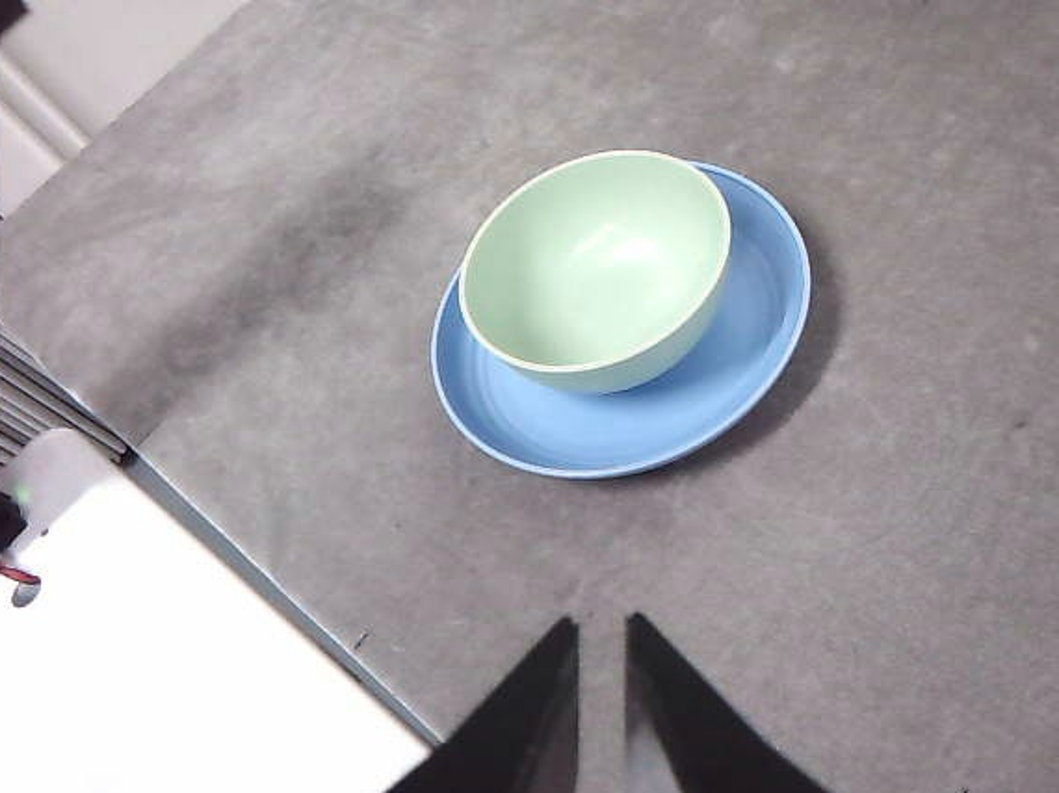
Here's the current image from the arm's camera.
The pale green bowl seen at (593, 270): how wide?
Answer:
Somewhere near 0.129 meters.
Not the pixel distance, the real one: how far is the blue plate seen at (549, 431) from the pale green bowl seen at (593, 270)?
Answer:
That's roughly 0.097 meters.
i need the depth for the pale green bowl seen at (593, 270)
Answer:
The camera is 0.453 meters from the pale green bowl seen at (593, 270).
